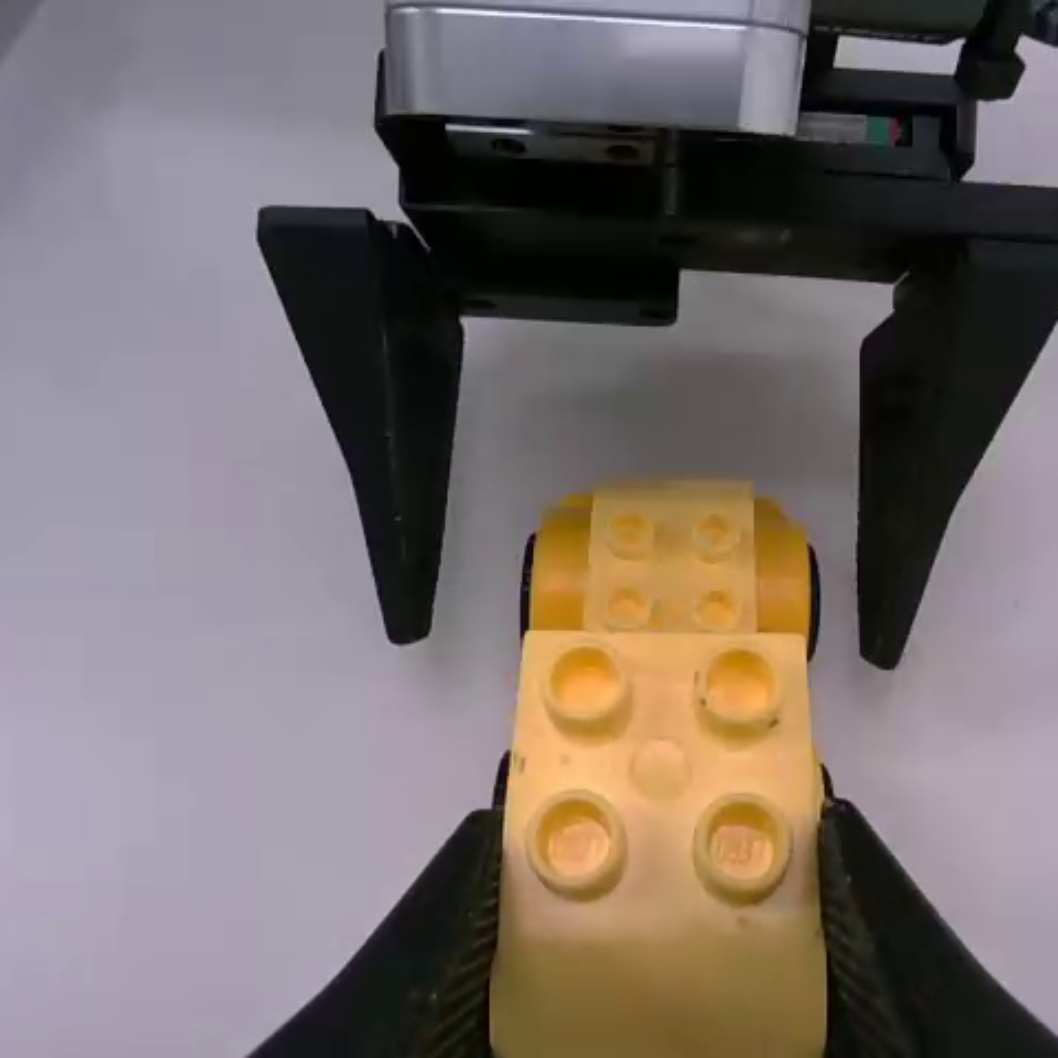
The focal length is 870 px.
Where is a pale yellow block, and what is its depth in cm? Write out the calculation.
Location: (660, 880)
Edge pixels: (505, 845), (814, 845)
Span in the image = 814 − 505 = 309 px
Physical span ≈ 3.1 cm
Depth = focal length × physical span / span in the image = 870 × 3.1 / 309 = 8.7 cm
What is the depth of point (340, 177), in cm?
27.9
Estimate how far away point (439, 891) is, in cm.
7.3
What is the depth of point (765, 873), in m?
0.081
